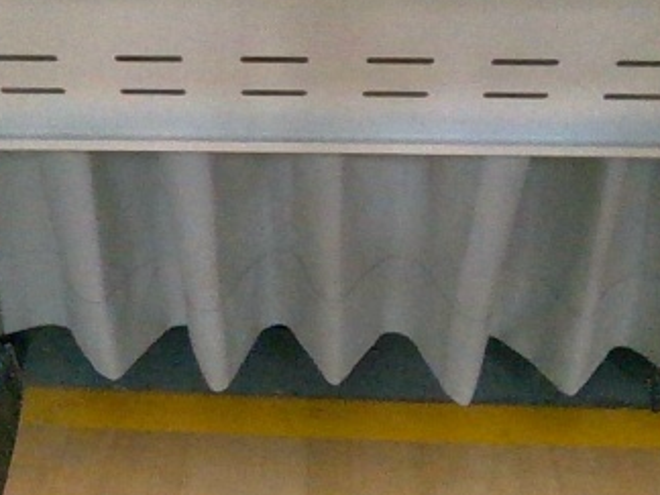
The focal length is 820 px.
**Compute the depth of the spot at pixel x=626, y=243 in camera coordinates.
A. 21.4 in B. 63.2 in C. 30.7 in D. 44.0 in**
C

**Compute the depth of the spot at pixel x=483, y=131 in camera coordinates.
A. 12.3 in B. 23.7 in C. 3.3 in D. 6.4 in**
B

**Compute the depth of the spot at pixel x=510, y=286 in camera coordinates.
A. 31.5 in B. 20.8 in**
A

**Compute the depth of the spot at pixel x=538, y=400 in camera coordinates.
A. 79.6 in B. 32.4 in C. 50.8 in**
B

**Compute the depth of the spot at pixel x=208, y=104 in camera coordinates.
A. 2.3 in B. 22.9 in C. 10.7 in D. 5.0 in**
B

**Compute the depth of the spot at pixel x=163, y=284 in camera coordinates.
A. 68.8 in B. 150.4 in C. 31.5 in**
C

